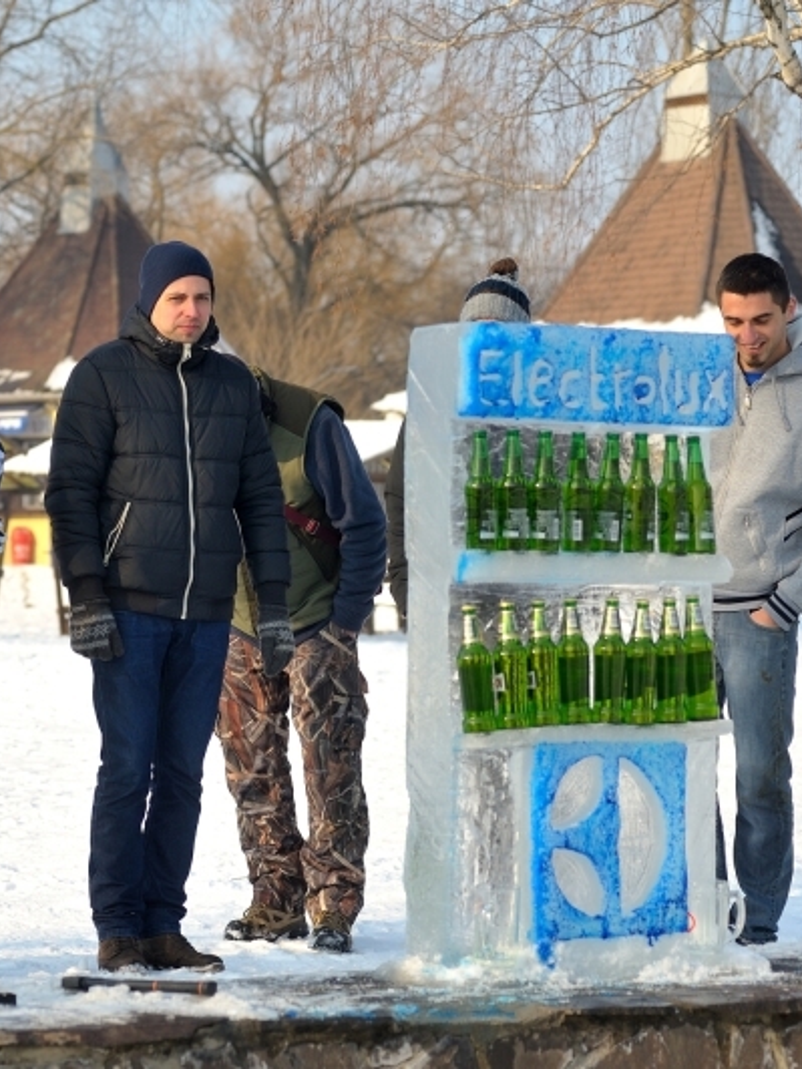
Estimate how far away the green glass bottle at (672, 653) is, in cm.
620.3
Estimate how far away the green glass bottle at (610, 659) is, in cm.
610.9
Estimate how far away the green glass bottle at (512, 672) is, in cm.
596.5
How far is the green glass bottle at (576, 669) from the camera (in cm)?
607.0
